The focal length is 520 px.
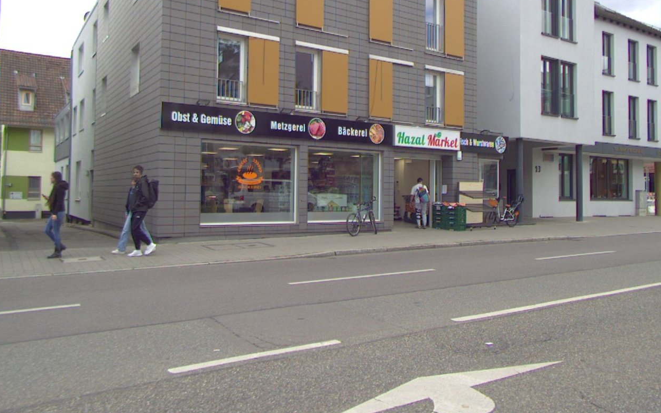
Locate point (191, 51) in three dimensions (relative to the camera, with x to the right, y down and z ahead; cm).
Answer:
(-365, -389, 1328)

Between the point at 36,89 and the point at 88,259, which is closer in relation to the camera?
the point at 88,259

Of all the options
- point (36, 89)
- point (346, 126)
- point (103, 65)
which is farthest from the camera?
point (36, 89)

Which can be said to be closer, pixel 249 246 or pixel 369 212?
pixel 249 246

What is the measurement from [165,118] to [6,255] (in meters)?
4.57

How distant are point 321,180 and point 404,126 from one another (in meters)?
4.54

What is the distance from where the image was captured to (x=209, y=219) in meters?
13.9

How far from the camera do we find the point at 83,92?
909 inches

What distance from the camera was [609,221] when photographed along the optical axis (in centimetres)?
2199

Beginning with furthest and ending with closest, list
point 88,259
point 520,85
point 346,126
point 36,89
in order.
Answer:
point 36,89
point 520,85
point 346,126
point 88,259

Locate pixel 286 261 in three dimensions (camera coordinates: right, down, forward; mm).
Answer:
(-874, 1032, 10303)

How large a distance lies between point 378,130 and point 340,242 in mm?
4962

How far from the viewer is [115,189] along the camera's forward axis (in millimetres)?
16953

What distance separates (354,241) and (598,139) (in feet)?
64.6

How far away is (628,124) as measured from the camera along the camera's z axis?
101 feet

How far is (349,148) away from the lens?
53.9 feet

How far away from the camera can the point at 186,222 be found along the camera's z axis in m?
13.4

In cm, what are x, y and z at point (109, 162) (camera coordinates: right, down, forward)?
(-767, -145, 1770)

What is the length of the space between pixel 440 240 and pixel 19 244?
1039cm

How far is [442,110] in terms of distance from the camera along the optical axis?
18.3 m

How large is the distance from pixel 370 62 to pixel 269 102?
13.0 feet

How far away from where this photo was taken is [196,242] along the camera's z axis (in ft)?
41.7

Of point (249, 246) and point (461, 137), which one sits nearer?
point (249, 246)
